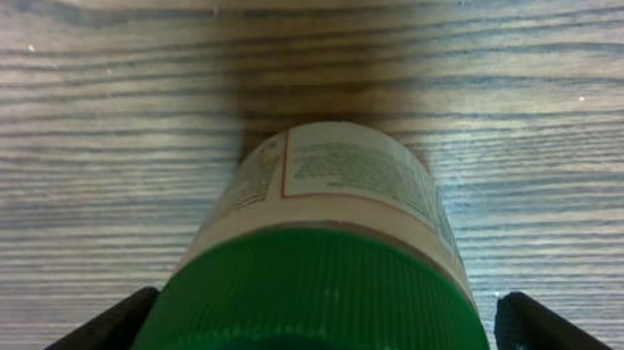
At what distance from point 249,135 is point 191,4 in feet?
0.134

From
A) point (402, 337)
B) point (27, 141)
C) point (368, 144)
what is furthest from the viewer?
point (27, 141)

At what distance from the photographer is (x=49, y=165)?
0.480 feet

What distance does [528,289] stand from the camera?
148 mm

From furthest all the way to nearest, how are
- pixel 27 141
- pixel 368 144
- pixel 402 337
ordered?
1. pixel 27 141
2. pixel 368 144
3. pixel 402 337

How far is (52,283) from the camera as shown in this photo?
168 mm

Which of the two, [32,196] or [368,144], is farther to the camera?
[32,196]

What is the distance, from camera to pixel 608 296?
0.146 metres

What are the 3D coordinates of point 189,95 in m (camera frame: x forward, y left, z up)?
(0.131, 0.037, 0.024)

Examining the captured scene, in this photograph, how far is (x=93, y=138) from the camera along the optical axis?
140mm

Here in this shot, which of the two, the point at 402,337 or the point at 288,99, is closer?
the point at 402,337

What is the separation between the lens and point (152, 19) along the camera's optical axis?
0.403ft

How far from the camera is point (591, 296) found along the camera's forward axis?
14.7 centimetres

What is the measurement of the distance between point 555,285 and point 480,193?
4.7 centimetres

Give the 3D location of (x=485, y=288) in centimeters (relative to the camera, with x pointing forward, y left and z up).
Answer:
(15.0, -6.2, -4.0)

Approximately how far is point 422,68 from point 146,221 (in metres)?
0.105

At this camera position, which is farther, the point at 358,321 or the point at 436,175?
the point at 436,175

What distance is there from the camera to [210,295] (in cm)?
6.8

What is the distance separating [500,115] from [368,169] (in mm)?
52

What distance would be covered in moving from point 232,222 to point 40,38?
0.092 metres

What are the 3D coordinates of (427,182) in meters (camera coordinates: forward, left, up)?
(0.122, -0.033, -0.002)

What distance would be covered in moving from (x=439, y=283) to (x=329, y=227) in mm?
22

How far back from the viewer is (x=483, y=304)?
153 mm
